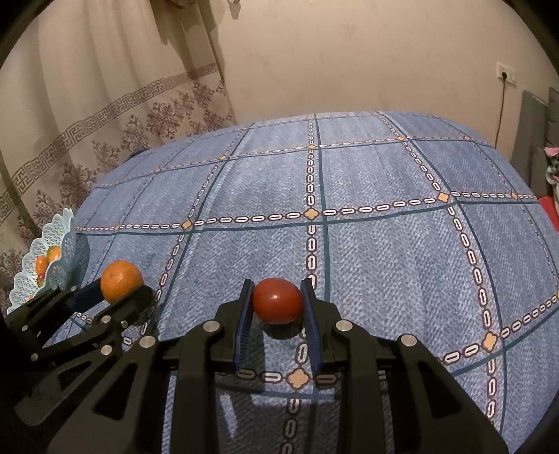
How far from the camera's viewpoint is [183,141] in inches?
16.66

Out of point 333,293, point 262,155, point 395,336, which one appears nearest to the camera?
point 395,336

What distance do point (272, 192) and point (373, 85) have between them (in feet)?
3.020

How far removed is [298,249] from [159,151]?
432 millimetres

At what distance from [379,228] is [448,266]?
0.064 meters

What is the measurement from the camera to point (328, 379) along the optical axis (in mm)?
97

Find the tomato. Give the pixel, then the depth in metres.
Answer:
(277,300), 0.101 metres

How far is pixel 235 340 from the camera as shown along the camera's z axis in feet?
0.230

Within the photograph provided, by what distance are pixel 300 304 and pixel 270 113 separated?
3.409ft

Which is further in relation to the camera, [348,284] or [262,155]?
[262,155]

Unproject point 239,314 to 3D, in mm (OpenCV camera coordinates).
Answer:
(-16, 35, 84)

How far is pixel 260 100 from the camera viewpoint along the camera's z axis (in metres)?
0.904

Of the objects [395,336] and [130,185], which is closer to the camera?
[395,336]

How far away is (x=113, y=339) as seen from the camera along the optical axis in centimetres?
8.3

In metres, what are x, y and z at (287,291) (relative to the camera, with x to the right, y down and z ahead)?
(0.005, 0.031, 0.104)

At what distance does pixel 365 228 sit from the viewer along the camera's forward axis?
0.525 ft

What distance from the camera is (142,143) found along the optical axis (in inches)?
20.46

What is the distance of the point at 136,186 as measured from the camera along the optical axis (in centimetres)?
30.2
